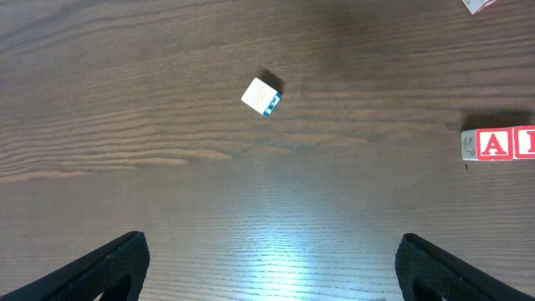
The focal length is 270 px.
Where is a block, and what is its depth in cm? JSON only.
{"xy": [261, 97], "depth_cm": 29.6}
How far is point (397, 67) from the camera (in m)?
0.30
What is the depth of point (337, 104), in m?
0.31
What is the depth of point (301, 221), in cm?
31.8
